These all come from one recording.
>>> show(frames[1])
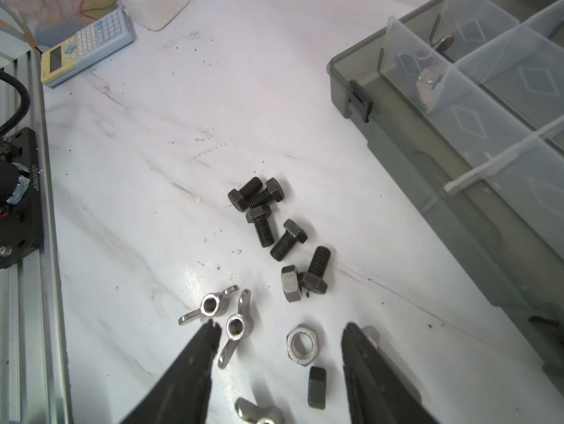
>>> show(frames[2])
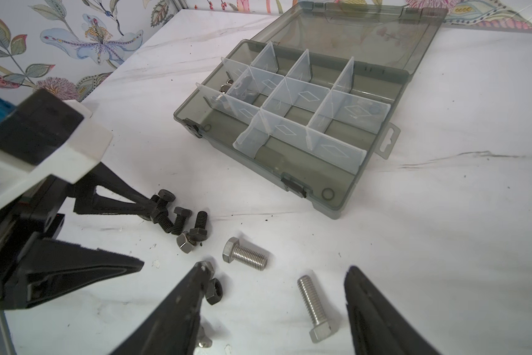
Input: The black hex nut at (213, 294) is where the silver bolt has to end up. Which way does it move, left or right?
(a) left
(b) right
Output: a
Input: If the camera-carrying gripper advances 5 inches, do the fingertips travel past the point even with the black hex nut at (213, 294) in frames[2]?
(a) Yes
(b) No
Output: a
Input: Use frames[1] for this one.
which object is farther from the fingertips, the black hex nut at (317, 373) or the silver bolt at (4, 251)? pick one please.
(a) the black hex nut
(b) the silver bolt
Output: b
